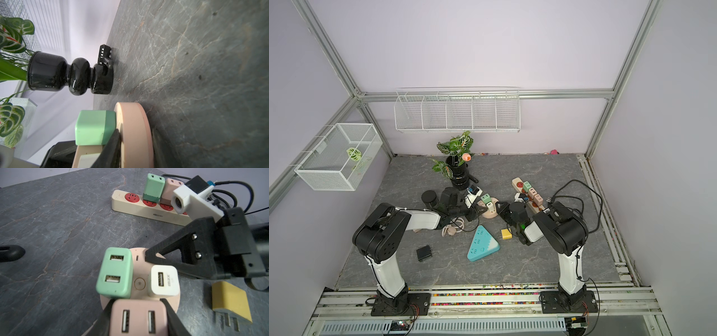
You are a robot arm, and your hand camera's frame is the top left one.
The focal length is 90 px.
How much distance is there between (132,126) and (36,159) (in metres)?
0.728

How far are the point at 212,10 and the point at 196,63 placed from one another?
38mm

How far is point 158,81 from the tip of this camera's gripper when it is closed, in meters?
0.061

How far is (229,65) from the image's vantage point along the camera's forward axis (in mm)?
60

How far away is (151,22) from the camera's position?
0.460 ft

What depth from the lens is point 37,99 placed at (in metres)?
0.571

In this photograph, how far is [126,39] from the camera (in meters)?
0.220

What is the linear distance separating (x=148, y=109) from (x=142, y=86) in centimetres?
3.3

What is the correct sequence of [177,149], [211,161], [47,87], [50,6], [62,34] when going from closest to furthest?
[211,161] → [177,149] → [47,87] → [50,6] → [62,34]

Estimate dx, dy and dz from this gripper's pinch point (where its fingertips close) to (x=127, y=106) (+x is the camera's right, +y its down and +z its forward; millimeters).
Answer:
(-9, -27, 4)

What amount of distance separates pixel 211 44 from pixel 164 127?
0.262 feet

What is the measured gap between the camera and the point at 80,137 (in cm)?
10.1

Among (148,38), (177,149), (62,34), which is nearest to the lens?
(177,149)

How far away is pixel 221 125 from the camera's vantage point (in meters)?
0.060

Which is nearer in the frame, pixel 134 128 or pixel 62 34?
pixel 134 128

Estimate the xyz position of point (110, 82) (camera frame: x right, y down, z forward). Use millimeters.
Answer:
(-72, 2, 281)

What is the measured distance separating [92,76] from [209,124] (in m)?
0.269

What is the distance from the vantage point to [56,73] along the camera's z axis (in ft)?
0.741

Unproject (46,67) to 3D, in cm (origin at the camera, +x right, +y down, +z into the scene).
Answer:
(-20.4, -3.0, 21.7)

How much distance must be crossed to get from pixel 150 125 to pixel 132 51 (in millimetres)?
132

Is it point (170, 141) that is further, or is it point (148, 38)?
point (148, 38)

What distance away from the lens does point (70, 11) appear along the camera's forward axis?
0.349 metres

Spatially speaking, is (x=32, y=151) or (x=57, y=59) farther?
(x=32, y=151)

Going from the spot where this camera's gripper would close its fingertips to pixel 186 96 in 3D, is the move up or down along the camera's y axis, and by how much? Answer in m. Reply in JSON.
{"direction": "up", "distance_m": 0.039}

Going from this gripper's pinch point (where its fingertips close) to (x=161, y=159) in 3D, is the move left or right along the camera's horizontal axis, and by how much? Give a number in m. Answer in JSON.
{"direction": "right", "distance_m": 0.018}

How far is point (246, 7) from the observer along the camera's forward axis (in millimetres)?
56

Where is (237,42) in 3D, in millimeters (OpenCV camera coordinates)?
(63, -23, 58)
